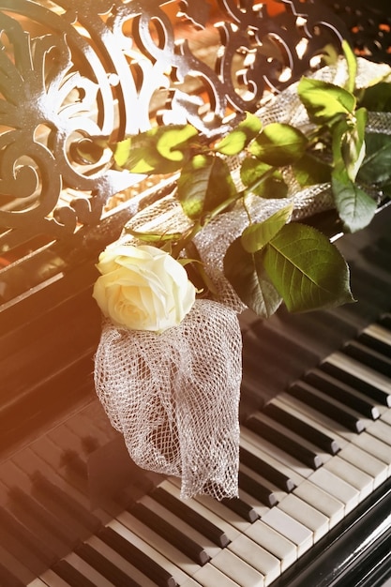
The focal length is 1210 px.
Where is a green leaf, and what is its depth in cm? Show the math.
Pixel: (307, 269)
Edges: (277, 234), (338, 305)
Span in the image = √((338 − 277)² + (305 − 234)²) = 94 px
Real span ≈ 8.2 cm
Depth = focal length × real span ÷ span in the image = 1210 × 8.2 ÷ 94 = 105.6 cm
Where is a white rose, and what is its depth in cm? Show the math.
Pixel: (142, 288)
Edges: (97, 266), (189, 309)
Span in the image = √((189 − 97)² + (309 − 266)²) = 102 px
Real span ≈ 8.5 cm
Depth = focal length × real span ÷ span in the image = 1210 × 8.5 ÷ 102 = 100.8 cm
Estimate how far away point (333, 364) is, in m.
1.408
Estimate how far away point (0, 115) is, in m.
1.026
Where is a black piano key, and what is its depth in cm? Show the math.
Pixel: (170, 534)
Edges: (130, 505), (208, 561)
Span in the image = √((208 − 130)² + (561 − 505)²) = 96 px
Real span ≈ 9.3 cm
Depth = focal length × real span ÷ span in the image = 1210 × 9.3 ÷ 96 = 117.2 cm
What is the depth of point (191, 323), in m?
1.058
